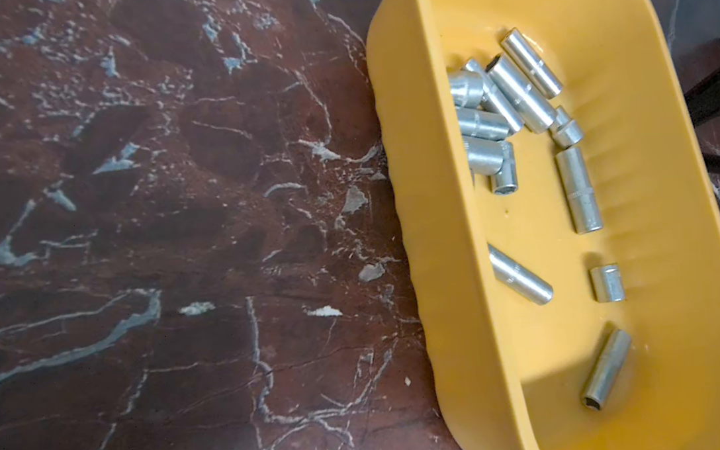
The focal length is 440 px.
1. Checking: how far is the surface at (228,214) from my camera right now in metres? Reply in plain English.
The range from the camera to the surface at (228,214) is 0.179 m.
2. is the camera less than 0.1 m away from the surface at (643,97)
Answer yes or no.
No.
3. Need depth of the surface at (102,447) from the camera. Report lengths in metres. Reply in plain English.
The z-distance from the camera to the surface at (102,447) is 0.145 m.
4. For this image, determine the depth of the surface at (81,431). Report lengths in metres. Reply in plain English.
The surface at (81,431) sits 0.144 m from the camera.
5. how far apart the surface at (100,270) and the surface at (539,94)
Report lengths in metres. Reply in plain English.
Taking depth into account, the surface at (100,270) and the surface at (539,94) are 0.232 m apart.
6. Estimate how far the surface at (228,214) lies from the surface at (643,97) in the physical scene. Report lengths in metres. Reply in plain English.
The direct distance between the surface at (643,97) and the surface at (228,214) works out to 0.228 m.
